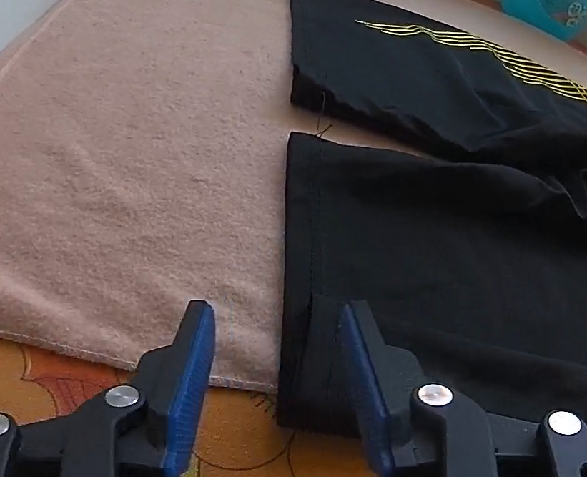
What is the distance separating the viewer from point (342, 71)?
27.5 cm

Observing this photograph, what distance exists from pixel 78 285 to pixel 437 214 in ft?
0.552

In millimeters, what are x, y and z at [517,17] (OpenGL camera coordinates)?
(335, 317, -530)

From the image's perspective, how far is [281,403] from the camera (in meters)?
0.147

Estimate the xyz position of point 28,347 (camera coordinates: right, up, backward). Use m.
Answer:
(-0.096, -0.042, -0.137)

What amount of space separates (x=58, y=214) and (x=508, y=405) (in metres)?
0.209

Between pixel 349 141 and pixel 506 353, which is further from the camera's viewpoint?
pixel 349 141

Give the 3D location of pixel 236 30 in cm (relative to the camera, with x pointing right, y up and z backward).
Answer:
(-4.1, 14.9, -29.0)

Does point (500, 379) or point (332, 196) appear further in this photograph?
point (332, 196)

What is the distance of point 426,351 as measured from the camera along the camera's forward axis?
17.2 centimetres

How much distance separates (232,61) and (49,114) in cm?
12.1

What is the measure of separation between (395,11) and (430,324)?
316 millimetres

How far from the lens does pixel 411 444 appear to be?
0.073 meters

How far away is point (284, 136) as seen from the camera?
231 millimetres

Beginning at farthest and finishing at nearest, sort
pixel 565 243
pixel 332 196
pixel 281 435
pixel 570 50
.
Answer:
pixel 570 50 > pixel 565 243 > pixel 332 196 > pixel 281 435

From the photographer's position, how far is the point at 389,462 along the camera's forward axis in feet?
0.227

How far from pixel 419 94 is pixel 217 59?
0.137m

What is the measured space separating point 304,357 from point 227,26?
246mm

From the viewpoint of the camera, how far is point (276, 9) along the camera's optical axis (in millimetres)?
327

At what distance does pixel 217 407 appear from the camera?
0.145 metres

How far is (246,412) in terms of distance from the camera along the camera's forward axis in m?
0.147

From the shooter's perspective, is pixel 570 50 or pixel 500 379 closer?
pixel 500 379

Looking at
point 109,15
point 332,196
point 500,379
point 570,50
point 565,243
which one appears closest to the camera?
point 500,379
